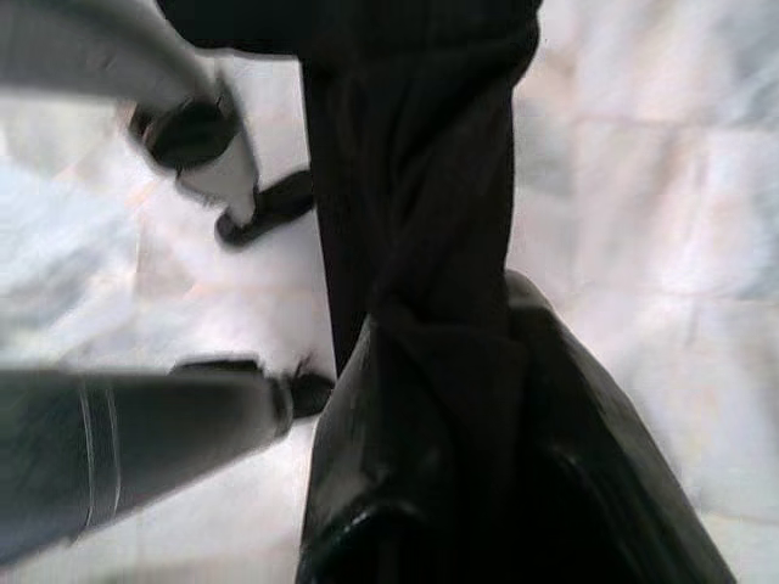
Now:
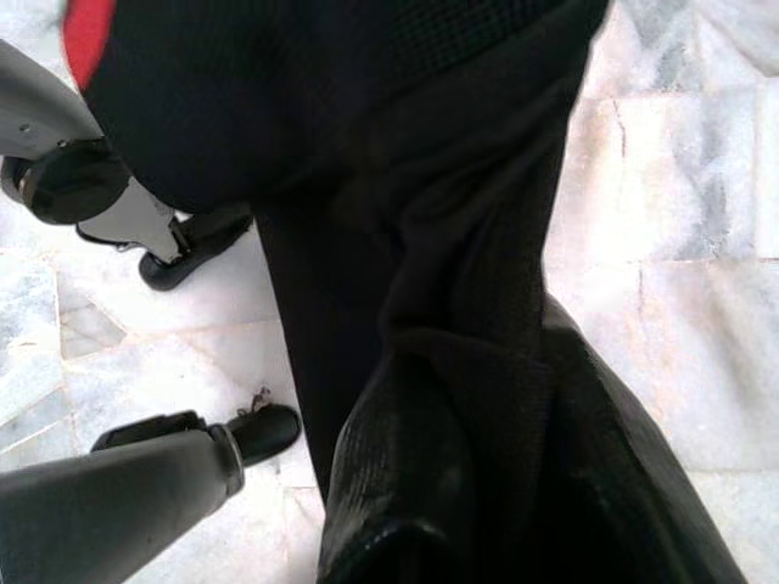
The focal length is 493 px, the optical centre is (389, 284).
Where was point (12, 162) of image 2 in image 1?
[142, 111]
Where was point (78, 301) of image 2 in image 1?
[157, 247]
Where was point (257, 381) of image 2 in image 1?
[305, 346]
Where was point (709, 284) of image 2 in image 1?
[766, 328]
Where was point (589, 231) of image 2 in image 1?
[650, 257]
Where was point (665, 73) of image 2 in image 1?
[758, 107]
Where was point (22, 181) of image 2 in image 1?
[147, 129]
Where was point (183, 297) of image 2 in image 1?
[249, 258]
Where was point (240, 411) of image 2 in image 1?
[285, 374]
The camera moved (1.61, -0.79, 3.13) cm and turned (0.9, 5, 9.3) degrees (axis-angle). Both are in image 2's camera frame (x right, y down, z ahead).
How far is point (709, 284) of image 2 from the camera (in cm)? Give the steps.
Same point in image 1: (766, 328)
Lens distortion: small
With the camera's turn undone = (766, 328) rotated by (-0.9, -5, -9.3) degrees = (705, 278)
Parallax in y = 278 − 284 = -6 px, too small to triangulate
Estimated depth ≈ 76.6 cm
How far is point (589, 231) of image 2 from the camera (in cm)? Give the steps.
Same point in image 1: (650, 257)
Lens distortion: small
With the camera's turn undone = (650, 257) rotated by (-0.9, -5, -9.3) degrees = (590, 229)
Parallax in y = 229 − 231 = -2 px, too small to triangulate
Estimated depth ≈ 77.3 cm
